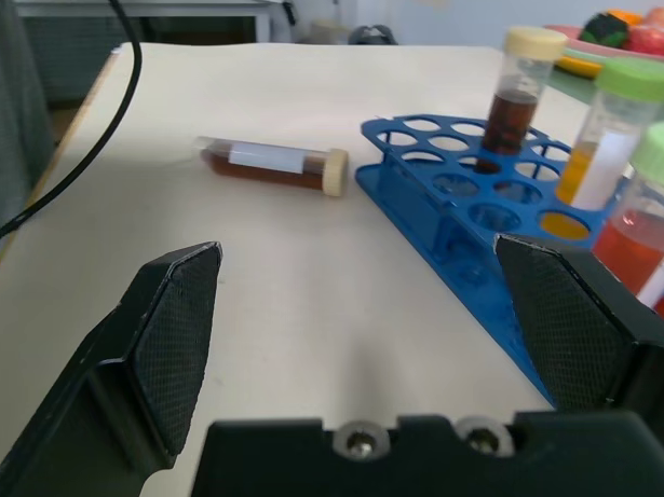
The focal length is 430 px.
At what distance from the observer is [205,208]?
0.952 feet

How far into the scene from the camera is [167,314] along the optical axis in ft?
0.233

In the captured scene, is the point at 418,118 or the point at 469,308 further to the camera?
the point at 418,118

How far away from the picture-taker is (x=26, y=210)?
271 millimetres

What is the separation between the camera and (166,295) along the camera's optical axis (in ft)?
0.234

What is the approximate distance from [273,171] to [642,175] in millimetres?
245

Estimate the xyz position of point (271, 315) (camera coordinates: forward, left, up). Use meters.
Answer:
(0.218, 0.031, -0.034)

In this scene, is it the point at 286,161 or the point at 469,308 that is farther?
the point at 286,161

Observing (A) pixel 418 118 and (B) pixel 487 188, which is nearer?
(B) pixel 487 188

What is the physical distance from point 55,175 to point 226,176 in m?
0.127

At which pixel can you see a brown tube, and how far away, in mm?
(272, 163), 302 mm

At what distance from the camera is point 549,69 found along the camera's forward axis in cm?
25.4

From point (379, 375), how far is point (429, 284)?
72 millimetres

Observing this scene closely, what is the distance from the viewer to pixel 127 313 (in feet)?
0.216

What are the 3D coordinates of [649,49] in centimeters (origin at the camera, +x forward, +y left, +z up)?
(56.9, -42.4, 26.7)

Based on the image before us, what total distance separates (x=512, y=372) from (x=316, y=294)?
4.07 inches

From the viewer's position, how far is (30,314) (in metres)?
0.208

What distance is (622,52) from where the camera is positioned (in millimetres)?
531
